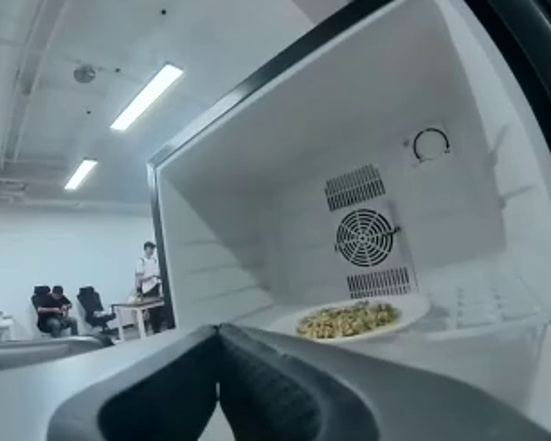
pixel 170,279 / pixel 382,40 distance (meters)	0.338
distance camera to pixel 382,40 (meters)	0.187
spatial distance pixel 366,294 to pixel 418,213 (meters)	0.131
